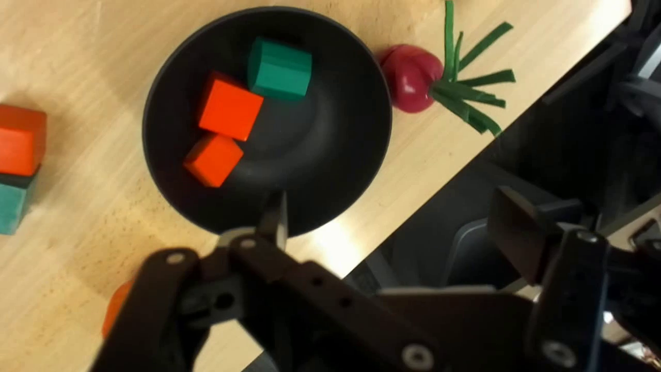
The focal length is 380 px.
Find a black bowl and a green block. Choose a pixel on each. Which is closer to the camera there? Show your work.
Black bowl: pixel (335, 124), depth ≈ 31.9 cm
Green block: pixel (279, 70), depth ≈ 26.1 cm
Compare the depths: 26.1 < 31.9
Answer: green block
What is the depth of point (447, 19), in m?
0.247
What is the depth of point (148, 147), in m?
0.235
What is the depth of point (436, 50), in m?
0.340
